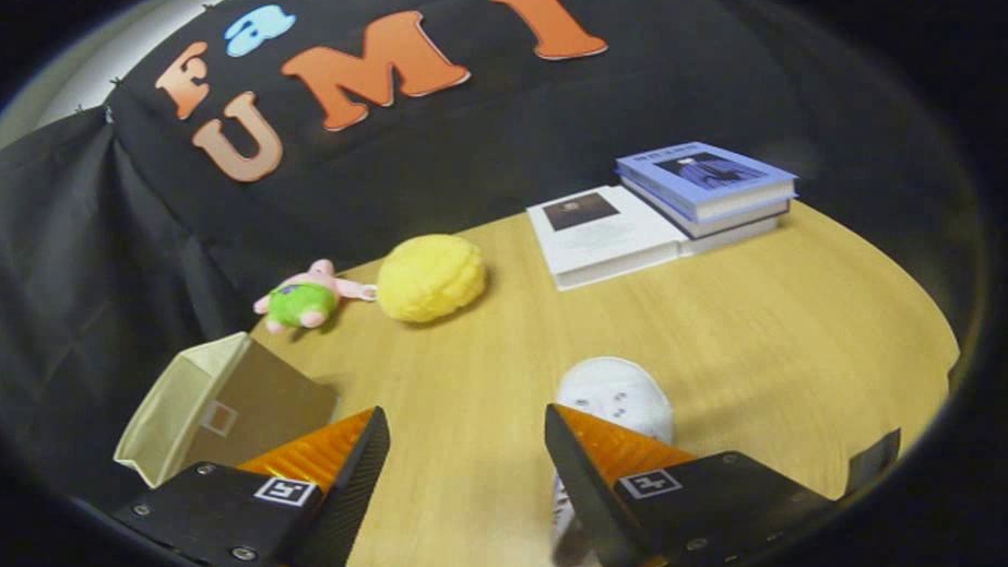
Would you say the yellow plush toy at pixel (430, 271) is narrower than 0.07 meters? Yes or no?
No.
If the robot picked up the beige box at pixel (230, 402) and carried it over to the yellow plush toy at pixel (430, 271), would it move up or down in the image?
up
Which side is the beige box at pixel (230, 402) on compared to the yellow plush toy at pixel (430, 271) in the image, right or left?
left
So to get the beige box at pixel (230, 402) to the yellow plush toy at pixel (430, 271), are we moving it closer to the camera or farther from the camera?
farther
